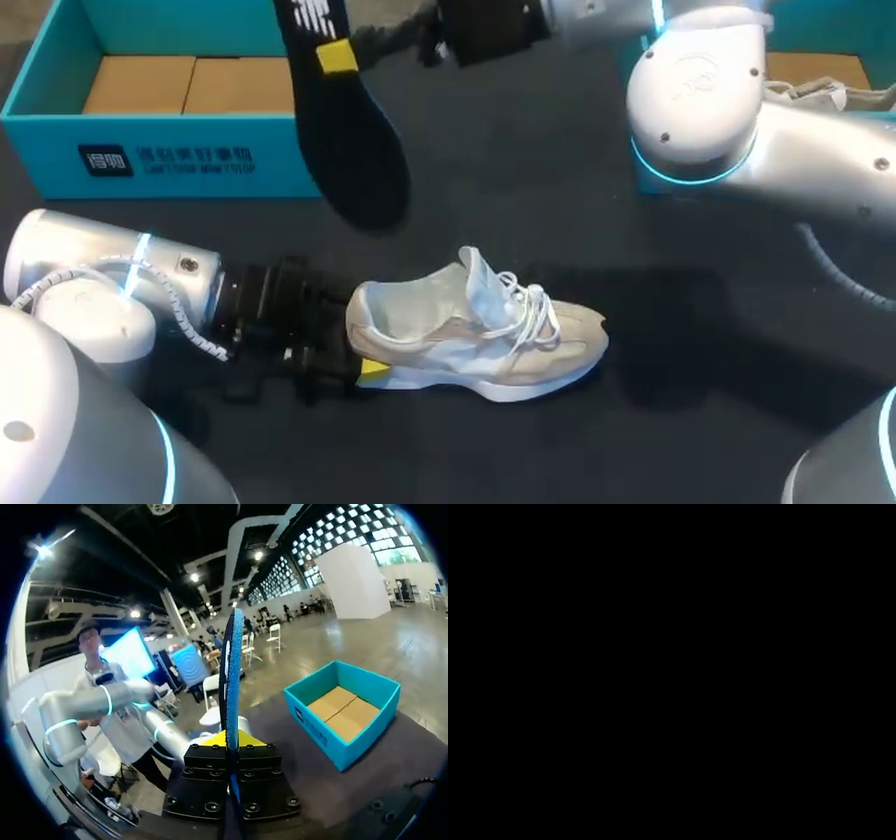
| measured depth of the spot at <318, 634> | 13.3 feet |
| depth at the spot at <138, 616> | 17.6 feet |
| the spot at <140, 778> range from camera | 4.9 feet |
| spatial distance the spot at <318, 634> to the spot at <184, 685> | 16.2 feet |
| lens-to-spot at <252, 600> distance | 23.2 feet |
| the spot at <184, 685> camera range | 16.8 feet |
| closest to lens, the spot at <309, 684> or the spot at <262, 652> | the spot at <309, 684> |
